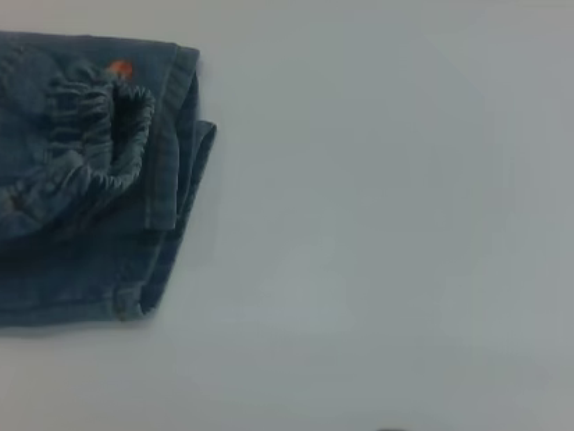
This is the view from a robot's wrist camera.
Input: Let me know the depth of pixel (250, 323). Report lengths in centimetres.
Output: That's 51cm.
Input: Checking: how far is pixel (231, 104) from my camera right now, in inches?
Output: Its depth is about 25in.
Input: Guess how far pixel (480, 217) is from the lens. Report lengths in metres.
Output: The camera is 0.57m from pixel (480, 217).
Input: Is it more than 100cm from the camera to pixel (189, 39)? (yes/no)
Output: No
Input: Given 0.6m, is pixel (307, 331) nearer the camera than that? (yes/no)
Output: Yes
